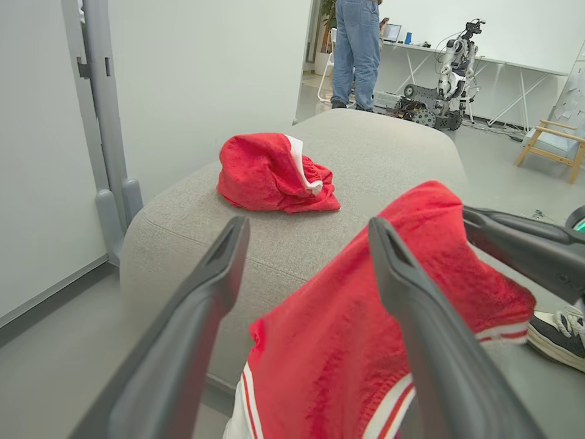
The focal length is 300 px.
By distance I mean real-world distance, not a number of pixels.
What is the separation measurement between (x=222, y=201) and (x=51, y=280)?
0.437 m

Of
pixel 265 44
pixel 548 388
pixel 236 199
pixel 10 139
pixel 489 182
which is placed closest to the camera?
pixel 236 199

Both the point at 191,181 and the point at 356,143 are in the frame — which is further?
the point at 356,143

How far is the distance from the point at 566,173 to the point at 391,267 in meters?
2.784

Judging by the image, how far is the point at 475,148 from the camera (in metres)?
2.286

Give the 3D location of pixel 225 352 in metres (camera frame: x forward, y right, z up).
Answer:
(0.401, -0.088, -0.176)

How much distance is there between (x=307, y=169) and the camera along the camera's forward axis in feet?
1.309

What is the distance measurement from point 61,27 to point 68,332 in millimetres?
565

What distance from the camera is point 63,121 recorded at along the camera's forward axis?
518 millimetres

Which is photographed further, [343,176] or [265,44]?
[265,44]

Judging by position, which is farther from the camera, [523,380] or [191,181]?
[523,380]

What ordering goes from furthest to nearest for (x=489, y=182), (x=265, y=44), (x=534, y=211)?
1. (x=489, y=182)
2. (x=534, y=211)
3. (x=265, y=44)

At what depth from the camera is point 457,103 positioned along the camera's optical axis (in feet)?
8.648

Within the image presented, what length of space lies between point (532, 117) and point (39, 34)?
384.4 cm

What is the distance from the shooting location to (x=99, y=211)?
2.097 ft

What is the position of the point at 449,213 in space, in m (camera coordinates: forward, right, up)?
(0.149, 0.081, 0.003)

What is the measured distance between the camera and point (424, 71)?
320.1 cm

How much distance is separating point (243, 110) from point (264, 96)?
149 millimetres

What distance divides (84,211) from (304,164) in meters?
0.490

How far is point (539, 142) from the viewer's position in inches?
74.05

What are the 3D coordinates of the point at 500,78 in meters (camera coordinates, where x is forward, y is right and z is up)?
(2.885, 2.146, 1.448)

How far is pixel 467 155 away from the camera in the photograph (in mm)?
2094

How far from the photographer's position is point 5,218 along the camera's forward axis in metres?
0.481
